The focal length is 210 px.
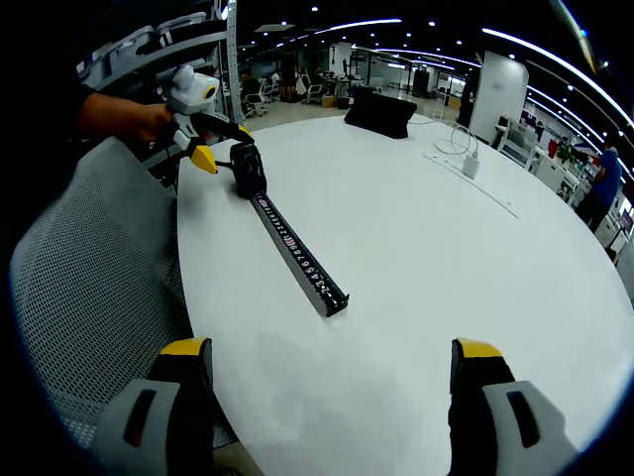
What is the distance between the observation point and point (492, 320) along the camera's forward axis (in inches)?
7.11

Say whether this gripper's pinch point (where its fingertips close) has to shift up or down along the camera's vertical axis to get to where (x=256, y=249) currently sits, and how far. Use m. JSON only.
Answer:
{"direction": "up", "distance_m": 0.054}

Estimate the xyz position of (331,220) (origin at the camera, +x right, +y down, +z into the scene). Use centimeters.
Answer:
(0.9, -3.2, 29.4)

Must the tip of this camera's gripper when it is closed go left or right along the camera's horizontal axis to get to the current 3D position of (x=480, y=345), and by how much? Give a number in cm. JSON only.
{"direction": "right", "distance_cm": 6.5}

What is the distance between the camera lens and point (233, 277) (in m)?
0.227

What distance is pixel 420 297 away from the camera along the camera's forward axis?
21.1cm

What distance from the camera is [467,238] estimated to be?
27.4 centimetres

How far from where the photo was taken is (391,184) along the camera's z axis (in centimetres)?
36.6

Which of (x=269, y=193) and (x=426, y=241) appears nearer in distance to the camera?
(x=426, y=241)

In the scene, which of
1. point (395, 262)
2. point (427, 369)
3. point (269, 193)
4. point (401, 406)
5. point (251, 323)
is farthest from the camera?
point (269, 193)

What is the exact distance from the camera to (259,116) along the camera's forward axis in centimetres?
351.2

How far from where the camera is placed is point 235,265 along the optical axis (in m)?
0.239

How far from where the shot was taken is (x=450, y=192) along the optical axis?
14.26 inches

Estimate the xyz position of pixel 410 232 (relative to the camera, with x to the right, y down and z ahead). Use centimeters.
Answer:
(12.0, -1.5, 27.9)

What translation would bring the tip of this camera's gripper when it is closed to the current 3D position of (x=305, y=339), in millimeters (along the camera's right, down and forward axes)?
(-22, 28, 56)

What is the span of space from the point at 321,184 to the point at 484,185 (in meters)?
0.410

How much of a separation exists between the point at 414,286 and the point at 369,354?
0.095m

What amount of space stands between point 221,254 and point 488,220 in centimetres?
45.0

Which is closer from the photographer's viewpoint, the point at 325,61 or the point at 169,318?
the point at 169,318

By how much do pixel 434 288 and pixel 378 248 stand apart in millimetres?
85

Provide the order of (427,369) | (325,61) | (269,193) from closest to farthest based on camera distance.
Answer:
(427,369) < (269,193) < (325,61)

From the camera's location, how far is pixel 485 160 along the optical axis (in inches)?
21.50

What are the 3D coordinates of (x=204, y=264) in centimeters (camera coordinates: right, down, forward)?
(-15.5, 2.7, 23.8)

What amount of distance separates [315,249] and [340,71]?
19.209ft

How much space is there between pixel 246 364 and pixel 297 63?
18.882 ft

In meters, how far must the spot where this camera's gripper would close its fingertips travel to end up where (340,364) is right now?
0.061
